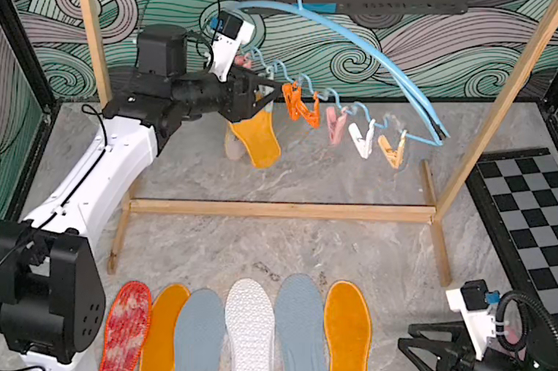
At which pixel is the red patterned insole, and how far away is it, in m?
(128, 312), 0.906 m
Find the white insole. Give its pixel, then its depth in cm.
(250, 319), 89.7 cm
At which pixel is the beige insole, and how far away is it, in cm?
(235, 147), 99.5 cm
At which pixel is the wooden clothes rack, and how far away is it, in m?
(437, 217), 1.004 m
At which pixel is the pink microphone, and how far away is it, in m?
(510, 329), 0.668 m
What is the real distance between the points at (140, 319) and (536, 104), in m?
0.986
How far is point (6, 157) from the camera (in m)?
1.113
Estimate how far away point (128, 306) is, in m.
0.912
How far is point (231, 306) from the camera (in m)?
0.914
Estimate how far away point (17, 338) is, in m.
0.516
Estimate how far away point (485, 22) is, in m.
1.112
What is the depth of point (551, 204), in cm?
100.9
